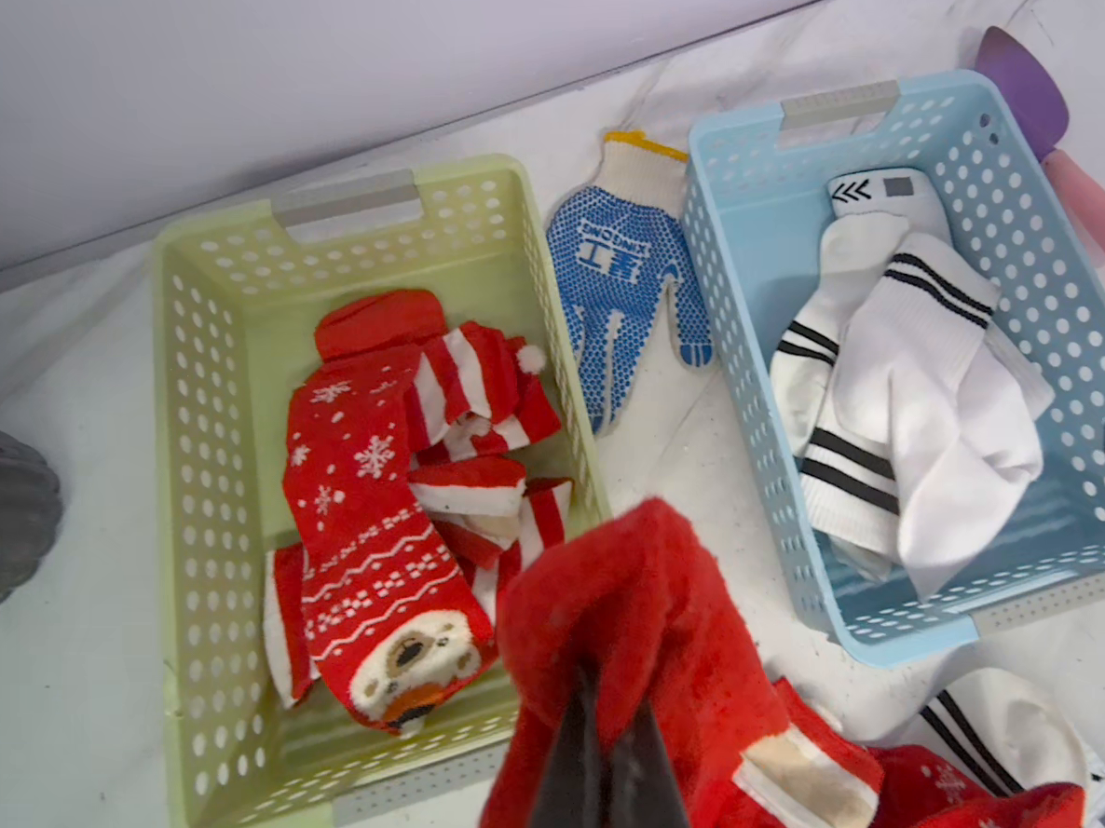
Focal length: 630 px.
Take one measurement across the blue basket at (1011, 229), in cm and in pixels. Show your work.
Actual size: about 29.5 cm
Edge pixels: (851, 89), (1023, 621)
Size in the image = sqrt((1023 - 851)^2 + (621 - 89)^2) = 559 px
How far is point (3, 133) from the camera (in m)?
0.37
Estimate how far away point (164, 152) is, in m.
0.42
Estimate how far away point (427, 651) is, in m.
0.33
